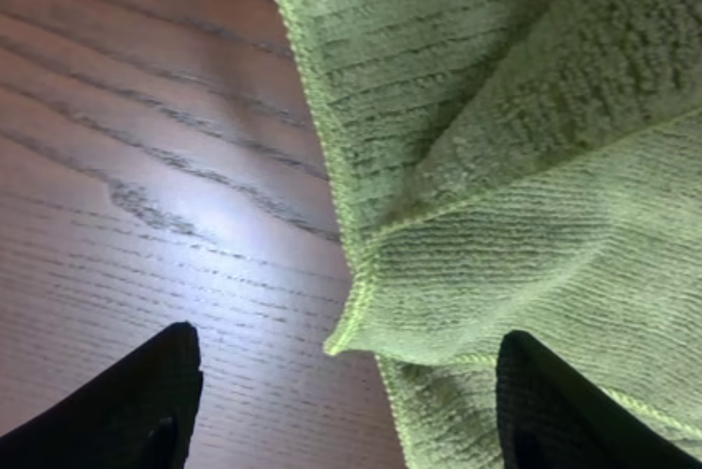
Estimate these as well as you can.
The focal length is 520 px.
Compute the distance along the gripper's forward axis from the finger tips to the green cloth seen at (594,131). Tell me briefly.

The green cloth seen at (594,131): 1.1 in.

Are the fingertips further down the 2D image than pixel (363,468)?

No.

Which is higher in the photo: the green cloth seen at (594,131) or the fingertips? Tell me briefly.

The green cloth seen at (594,131) is higher in the photo.

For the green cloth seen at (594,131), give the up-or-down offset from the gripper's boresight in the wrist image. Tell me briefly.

Estimate: 1.4 in up.

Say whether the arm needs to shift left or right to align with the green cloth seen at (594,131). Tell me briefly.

Going by the photo, right.

